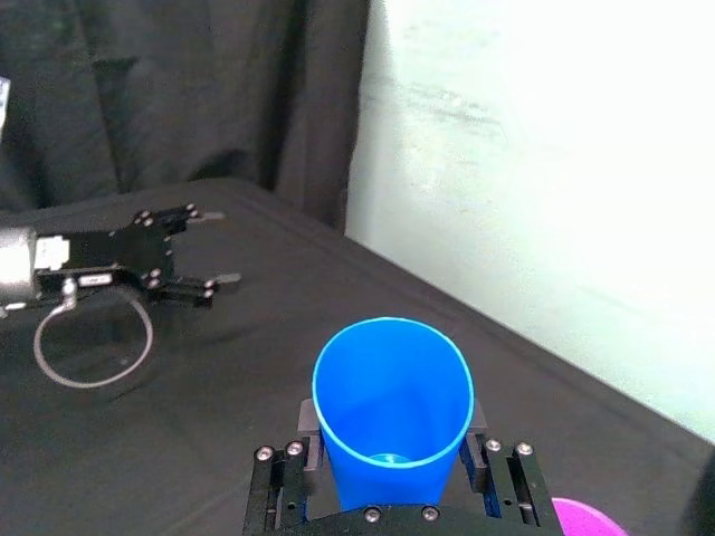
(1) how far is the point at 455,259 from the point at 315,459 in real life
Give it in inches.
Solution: 30.1 in
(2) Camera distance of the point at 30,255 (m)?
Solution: 0.322 m
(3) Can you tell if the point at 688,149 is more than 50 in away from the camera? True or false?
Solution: False
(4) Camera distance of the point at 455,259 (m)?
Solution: 0.882 m
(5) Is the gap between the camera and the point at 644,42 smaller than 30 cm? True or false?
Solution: False
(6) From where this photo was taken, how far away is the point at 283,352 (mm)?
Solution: 452 mm
